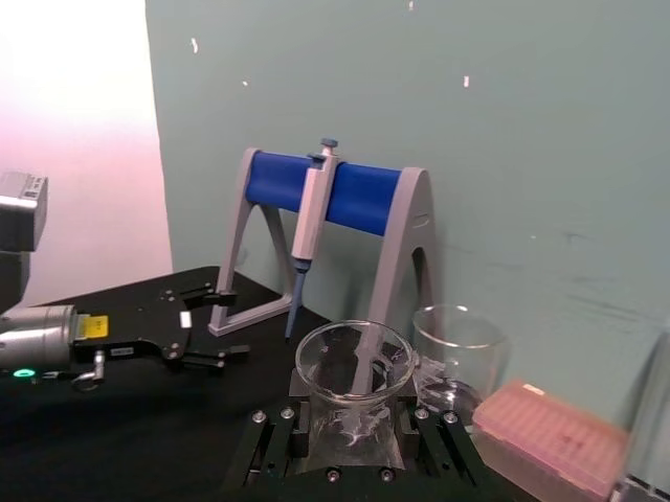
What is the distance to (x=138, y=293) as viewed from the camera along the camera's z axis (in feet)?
2.382

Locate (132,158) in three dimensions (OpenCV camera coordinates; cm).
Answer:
(-46.7, -21.7, 95.7)

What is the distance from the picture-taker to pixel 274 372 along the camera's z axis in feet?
1.735

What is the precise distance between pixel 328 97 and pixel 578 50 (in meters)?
0.318

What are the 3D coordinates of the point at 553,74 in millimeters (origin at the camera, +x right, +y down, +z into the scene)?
(201, -161, 372)

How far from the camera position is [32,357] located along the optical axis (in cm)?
32.9

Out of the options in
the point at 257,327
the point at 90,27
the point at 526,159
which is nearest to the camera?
the point at 526,159

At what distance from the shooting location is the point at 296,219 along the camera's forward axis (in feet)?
2.211

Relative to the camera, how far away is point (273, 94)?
0.662 meters

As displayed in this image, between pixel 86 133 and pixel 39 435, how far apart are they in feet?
2.254

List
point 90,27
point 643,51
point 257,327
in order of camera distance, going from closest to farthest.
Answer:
point 643,51 → point 257,327 → point 90,27

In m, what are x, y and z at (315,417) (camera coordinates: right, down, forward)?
(-0.006, 0.058, 0.142)

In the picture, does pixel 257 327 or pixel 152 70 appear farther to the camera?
pixel 152 70

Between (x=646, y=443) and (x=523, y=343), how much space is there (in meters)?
0.131

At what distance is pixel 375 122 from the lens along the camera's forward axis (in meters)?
0.531

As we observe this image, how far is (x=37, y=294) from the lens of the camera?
0.906 m

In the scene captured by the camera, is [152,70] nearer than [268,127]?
No

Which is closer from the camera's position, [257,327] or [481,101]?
[481,101]

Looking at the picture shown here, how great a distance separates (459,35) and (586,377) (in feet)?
1.221

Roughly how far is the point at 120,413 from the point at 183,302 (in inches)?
5.91

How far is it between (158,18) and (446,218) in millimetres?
791

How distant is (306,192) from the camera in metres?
0.458

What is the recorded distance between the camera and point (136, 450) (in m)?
0.399
